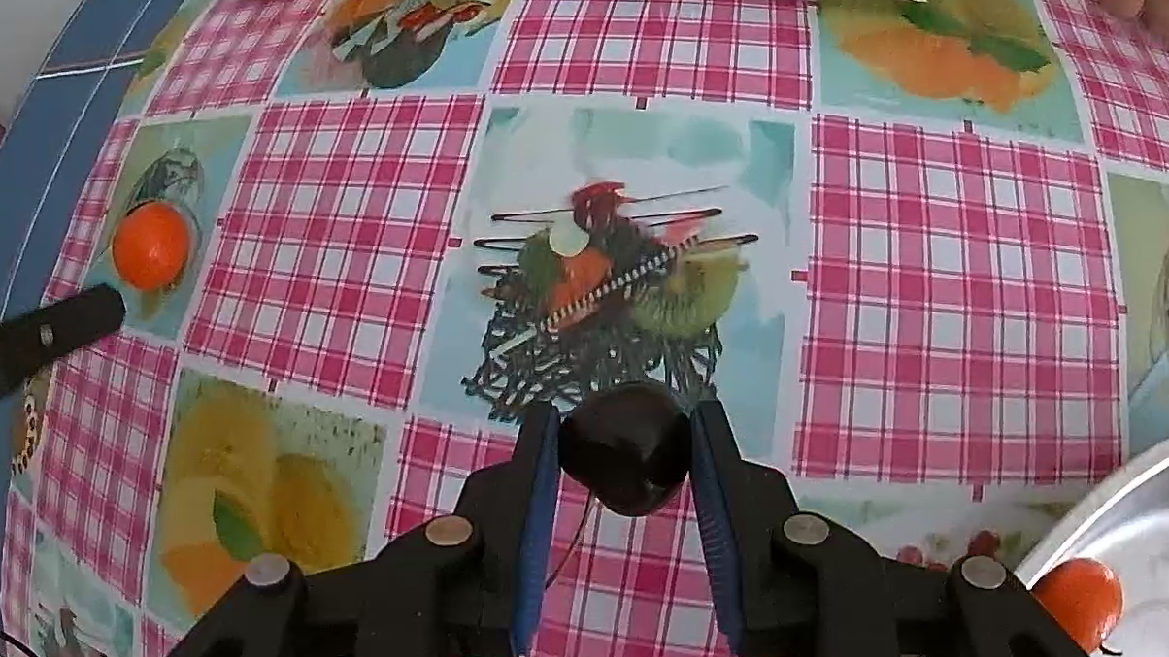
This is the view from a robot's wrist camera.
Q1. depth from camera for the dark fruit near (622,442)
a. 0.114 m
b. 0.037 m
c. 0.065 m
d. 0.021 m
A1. a

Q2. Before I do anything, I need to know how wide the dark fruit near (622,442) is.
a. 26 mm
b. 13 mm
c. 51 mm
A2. a

